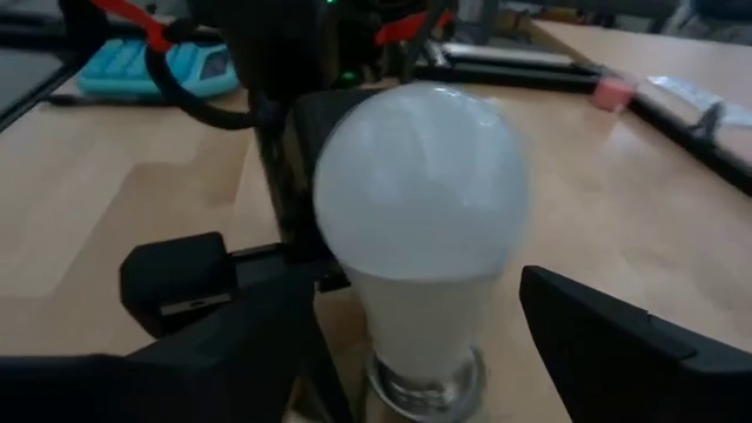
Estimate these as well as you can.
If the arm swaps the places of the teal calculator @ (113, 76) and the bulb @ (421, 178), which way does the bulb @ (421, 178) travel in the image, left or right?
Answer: left
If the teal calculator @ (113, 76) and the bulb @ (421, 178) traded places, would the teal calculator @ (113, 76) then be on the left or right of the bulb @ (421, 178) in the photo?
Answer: right
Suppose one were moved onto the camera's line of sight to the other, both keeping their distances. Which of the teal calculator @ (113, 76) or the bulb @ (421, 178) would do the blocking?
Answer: the bulb
